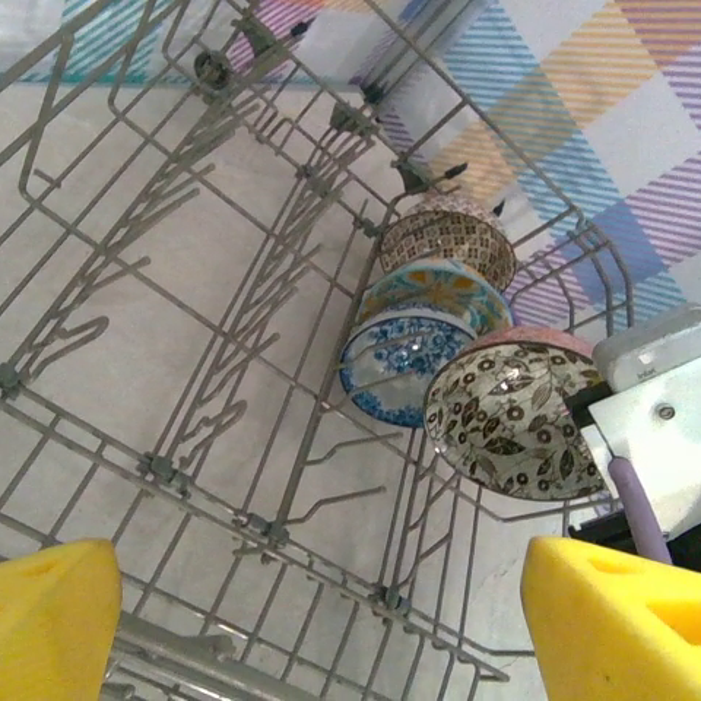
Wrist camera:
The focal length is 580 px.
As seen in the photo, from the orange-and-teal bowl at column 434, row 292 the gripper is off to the left.
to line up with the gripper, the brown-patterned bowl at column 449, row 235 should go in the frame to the left.
